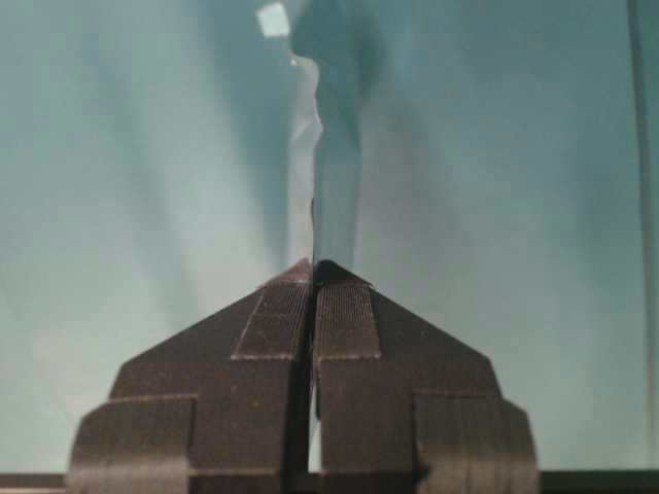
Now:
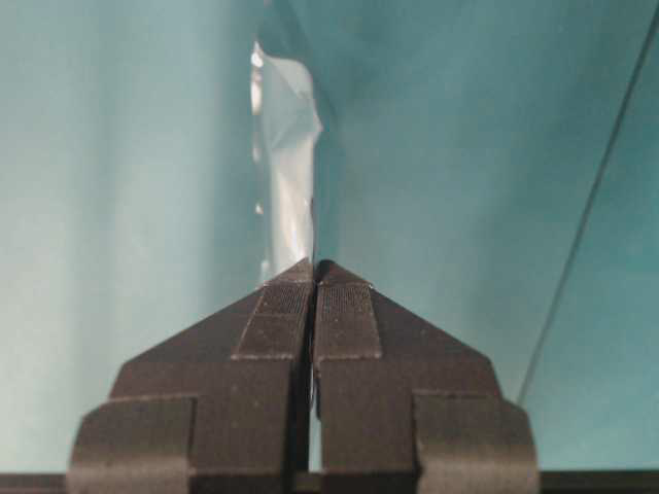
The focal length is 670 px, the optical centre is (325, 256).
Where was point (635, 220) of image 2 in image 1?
out of view
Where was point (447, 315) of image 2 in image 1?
[523, 188]
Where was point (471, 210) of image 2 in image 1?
[500, 61]
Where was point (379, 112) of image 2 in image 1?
out of view
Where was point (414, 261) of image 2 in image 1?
[463, 139]
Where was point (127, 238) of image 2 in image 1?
[185, 205]
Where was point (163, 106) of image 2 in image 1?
[169, 63]
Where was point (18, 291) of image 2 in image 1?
[114, 288]
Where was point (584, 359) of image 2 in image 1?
out of view
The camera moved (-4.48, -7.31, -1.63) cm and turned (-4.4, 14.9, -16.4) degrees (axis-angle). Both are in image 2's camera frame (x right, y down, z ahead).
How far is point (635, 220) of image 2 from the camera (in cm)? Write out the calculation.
In image 1: out of view, so can't triangulate
Depth ≈ 32.6 cm
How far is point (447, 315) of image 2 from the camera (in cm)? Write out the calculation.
In image 1: (523, 188)
Lens distortion: small
With the camera's turn undone = (523, 188) rotated by (4.4, -14.9, 16.4) degrees = (364, 173)
Disparity in y = 173 − 315 = -142 px
Pixels from centre = 173 − 256 = -83 px
Depth = (focal length × move down − pixels from centre × move ahead) ÷ disparity = (670 × (-7.31) − (-83) × (-1.63)) ÷ (-142) = (-4897.7 − 135.29) ÷ (-142) = -5032.99 ÷ (-142) = 35.4 cm
